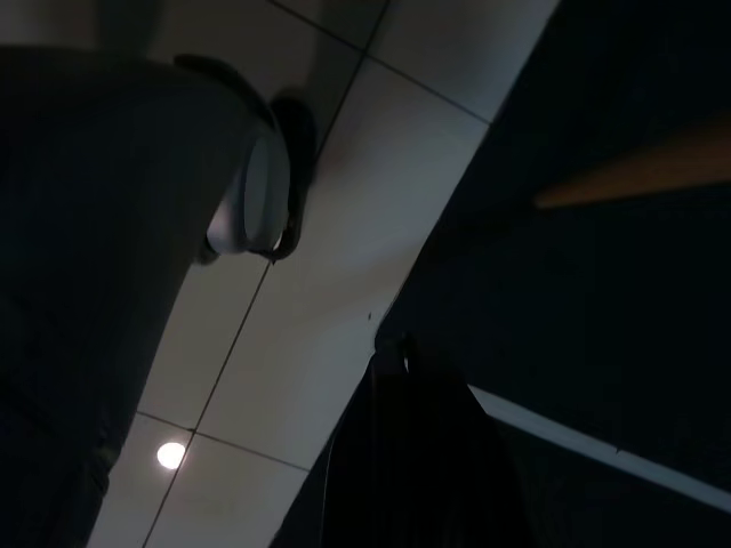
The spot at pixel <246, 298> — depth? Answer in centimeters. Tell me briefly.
58.3 centimetres, roughly.
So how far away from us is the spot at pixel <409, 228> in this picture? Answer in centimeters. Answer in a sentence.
It's 56.2 centimetres away.
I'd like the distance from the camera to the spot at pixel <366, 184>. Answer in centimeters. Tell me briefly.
54.7 centimetres or so.
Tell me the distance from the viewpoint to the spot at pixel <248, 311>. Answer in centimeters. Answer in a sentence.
The depth is 58.7 centimetres.
